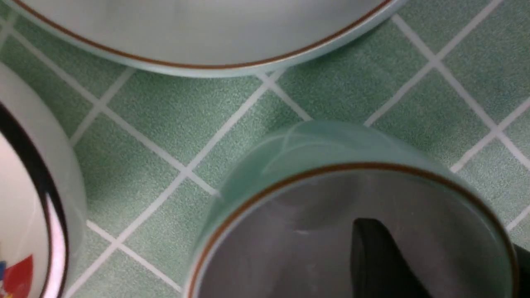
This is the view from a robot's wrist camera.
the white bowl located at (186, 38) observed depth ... 11 cm
